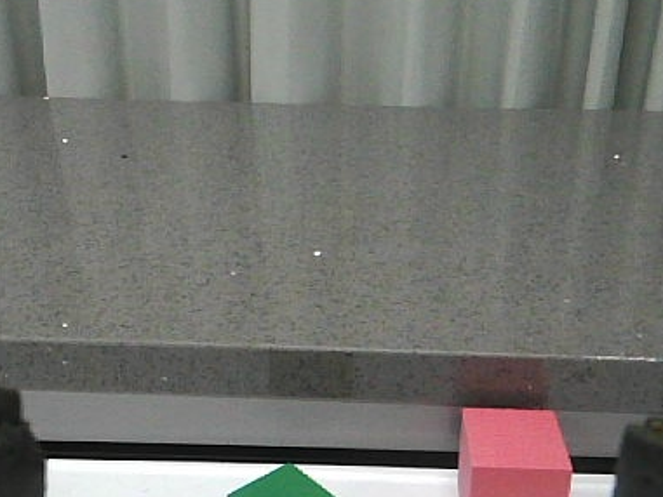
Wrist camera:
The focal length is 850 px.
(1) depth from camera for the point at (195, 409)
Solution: ~588 millimeters
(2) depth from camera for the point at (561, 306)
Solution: ~613 millimeters
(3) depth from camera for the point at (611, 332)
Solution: ~579 millimeters
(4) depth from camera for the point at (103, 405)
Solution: ~591 millimeters
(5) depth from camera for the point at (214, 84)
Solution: ~1160 millimeters
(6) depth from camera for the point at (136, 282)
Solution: ~646 millimeters
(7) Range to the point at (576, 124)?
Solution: ~1061 millimeters
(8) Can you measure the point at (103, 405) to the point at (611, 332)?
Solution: ~352 millimeters
